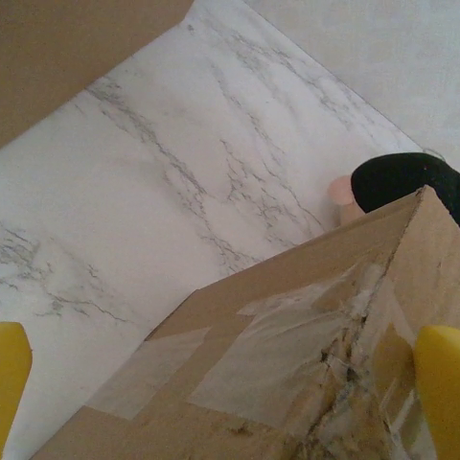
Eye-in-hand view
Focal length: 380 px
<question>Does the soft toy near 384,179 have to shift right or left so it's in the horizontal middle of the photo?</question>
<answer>left</answer>
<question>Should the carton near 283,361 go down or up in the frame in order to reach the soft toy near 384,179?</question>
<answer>up</answer>
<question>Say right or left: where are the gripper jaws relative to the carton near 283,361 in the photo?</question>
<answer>left</answer>
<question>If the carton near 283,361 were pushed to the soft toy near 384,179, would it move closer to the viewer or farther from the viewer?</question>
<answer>farther</answer>
